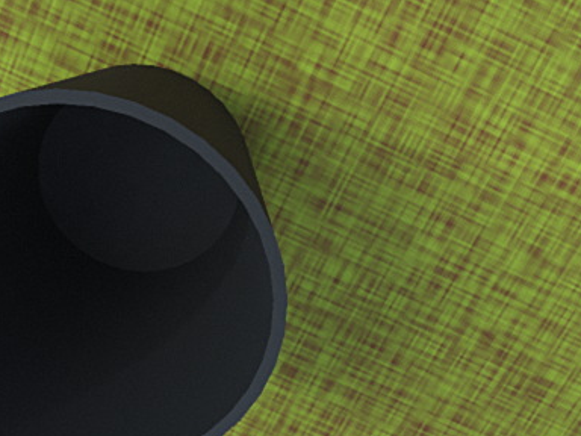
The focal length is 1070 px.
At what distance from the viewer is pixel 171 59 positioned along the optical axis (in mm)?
295

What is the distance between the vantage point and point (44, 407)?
257 millimetres

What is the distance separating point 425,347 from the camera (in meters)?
0.323

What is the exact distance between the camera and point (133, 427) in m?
0.253

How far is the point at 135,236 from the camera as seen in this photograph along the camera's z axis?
1.017 feet

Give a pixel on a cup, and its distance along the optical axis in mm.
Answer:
[82,273], 305 mm

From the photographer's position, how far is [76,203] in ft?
1.007

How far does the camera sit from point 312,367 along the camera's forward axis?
1.074 ft
